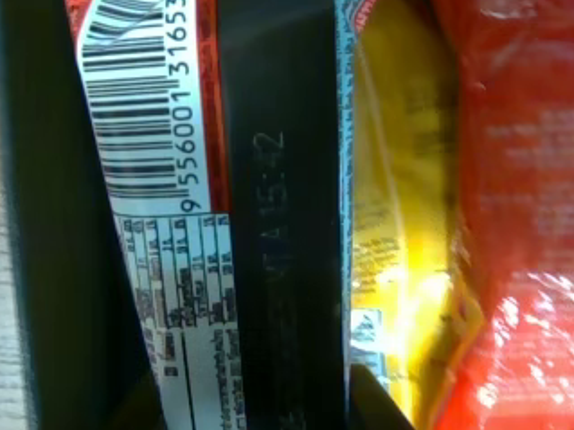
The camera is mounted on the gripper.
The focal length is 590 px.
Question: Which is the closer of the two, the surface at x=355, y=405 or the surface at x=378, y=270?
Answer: the surface at x=355, y=405

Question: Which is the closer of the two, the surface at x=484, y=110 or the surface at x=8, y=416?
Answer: the surface at x=484, y=110

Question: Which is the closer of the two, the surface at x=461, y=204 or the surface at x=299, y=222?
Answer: the surface at x=299, y=222

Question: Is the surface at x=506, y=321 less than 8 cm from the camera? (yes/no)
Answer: no

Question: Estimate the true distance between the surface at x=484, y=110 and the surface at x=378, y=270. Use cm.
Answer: around 4.0 cm

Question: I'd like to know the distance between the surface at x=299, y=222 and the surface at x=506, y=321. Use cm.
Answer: around 6.8 cm

